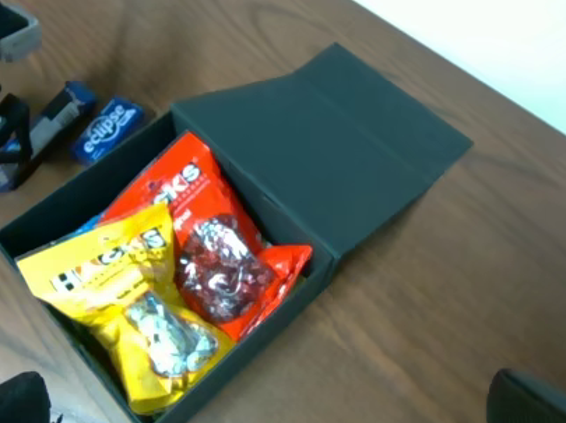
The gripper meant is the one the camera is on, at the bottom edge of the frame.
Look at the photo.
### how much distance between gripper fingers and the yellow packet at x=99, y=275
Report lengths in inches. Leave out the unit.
10.1

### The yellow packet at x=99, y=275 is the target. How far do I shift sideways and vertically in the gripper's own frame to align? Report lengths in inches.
left by 4.6, then down by 3.4

